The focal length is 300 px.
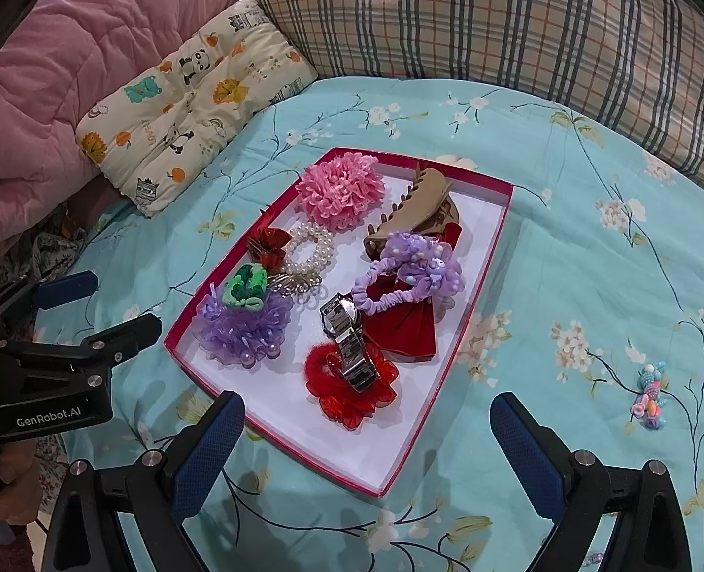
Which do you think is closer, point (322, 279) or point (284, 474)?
point (284, 474)

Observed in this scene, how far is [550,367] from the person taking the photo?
18.0 cm

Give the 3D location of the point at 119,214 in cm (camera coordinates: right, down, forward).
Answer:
(-44.0, -14.3, 44.0)

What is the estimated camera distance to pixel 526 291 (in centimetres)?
21.6

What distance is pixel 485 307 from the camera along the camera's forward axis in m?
0.22

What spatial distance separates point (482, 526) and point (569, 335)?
154mm

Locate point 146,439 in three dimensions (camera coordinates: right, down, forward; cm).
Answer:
(-16.6, 11.8, 17.8)

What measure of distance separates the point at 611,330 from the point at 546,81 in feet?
1.14

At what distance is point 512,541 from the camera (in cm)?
11.6

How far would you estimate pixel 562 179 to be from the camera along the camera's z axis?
0.859ft

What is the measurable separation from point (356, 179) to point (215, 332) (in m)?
0.18

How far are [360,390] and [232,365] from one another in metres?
0.12

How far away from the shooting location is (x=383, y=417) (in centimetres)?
18.5

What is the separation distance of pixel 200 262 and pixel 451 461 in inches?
12.09

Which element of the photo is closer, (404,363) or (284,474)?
(284,474)

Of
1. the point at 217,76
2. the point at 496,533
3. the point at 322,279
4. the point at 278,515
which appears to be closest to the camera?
the point at 496,533

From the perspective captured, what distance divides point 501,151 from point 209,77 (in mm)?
512

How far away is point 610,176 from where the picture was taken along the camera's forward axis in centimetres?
24.2

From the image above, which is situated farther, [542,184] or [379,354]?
[542,184]

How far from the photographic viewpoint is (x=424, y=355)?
19.7cm

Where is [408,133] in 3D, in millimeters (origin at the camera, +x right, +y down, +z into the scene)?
(69, -192, 344)

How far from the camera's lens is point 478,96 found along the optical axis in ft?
1.10

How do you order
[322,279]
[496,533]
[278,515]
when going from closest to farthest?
[496,533] → [278,515] → [322,279]
